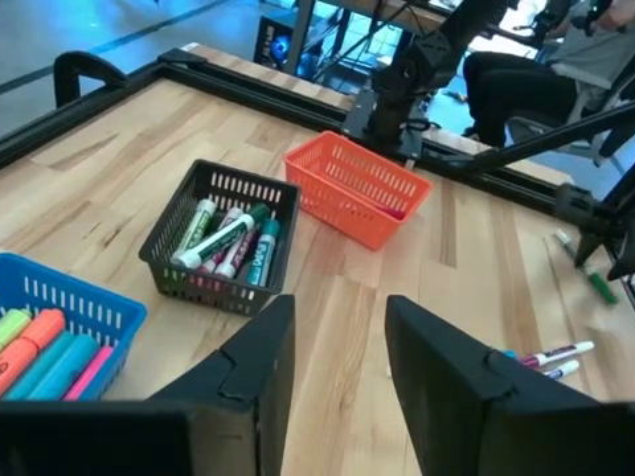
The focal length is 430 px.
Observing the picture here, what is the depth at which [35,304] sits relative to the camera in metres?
0.295

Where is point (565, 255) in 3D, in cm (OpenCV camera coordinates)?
(33.5, 2.4, 58.7)

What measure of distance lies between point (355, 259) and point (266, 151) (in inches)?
8.72

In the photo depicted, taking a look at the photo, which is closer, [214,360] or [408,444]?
[214,360]

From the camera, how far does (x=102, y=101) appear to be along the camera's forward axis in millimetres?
555

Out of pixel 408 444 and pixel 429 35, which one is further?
pixel 429 35

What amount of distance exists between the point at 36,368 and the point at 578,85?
2174mm

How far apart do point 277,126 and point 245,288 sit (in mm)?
383

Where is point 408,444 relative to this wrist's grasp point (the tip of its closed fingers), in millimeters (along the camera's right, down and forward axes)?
(61, 134, 209)

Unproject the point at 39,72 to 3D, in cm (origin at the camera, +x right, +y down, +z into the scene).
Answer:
(-160.5, -95.6, 240.4)

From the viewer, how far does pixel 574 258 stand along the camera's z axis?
1.898 feet

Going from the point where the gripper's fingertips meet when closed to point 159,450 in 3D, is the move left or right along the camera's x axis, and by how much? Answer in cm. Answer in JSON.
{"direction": "left", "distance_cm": 2.0}

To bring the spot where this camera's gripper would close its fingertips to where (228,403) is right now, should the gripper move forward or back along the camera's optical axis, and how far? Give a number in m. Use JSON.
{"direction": "back", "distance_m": 0.054}

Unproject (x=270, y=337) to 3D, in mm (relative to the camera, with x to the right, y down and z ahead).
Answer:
(-9, 19, 80)

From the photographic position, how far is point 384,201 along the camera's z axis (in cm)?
55.6

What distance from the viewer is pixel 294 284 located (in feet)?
1.356

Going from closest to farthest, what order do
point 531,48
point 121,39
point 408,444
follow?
point 408,444 < point 531,48 < point 121,39

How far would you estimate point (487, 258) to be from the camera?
53.3 centimetres

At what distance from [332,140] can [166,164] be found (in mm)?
209

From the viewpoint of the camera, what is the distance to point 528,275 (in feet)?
1.733

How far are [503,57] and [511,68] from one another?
2.83 inches

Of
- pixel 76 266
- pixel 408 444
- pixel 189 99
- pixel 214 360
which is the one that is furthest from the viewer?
pixel 189 99

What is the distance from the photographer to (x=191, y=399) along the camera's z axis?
0.058 meters

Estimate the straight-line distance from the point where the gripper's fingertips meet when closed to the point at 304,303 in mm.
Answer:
293

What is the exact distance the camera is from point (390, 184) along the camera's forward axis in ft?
1.782

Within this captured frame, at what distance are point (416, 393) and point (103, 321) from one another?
265 millimetres

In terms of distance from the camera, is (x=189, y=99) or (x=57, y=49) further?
(x=57, y=49)
